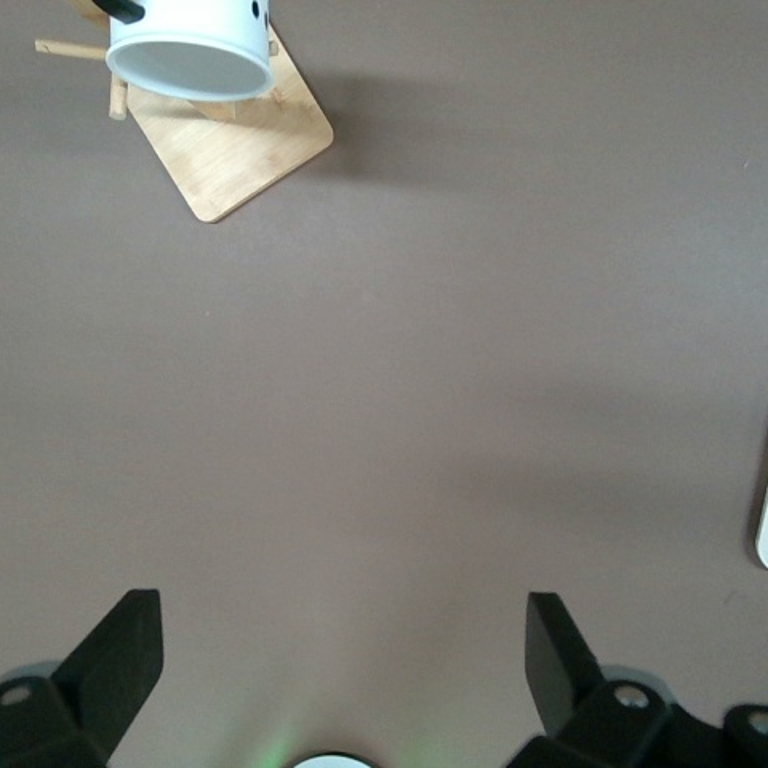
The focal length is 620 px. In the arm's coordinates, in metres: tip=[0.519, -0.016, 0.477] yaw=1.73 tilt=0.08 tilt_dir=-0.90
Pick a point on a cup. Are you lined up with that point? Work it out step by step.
Cup: at (173, 55)
Where the gripper would land: (406, 391)
Gap right in the image ~ -0.115 m
Gap up in the image ~ 0.224 m
Image right, in the arm's axes = (cos(yaw), sin(yaw)) = (cos(1.73), sin(1.73)) = (-0.159, 0.987)
Image up, in the arm's axes = (-sin(yaw), cos(yaw)) = (-0.987, -0.159)
Move = gap right * image right + gap up * image up = -0.115 * (-0.159, 0.987) + 0.224 * (-0.987, -0.159) = (-0.203, -0.149) m
Target = tip + move = (0.519, -0.016) + (-0.203, -0.149) = (0.316, -0.165) m
Length of the move = sqrt((-0.203)**2 + (-0.149)**2) = 0.252 m
Lined up (within 0.02 m)? 0.252 >= 0.02, so no
